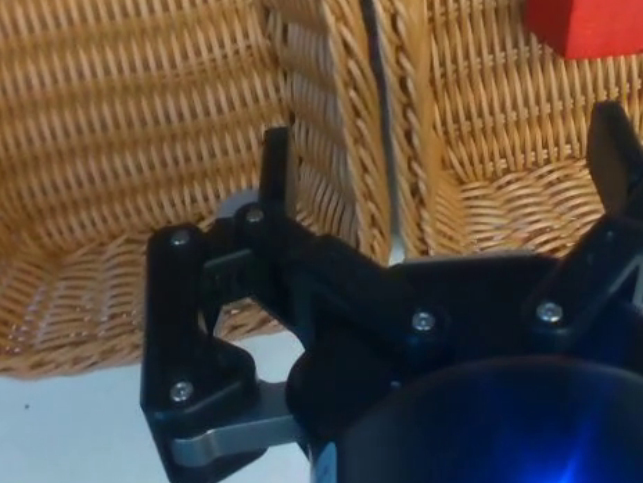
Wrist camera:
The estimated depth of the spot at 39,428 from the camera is 47.6 centimeters.
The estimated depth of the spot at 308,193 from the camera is 39.7 centimeters.
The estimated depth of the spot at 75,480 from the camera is 50.1 centimeters.
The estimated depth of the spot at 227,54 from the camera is 36.9 centimeters.
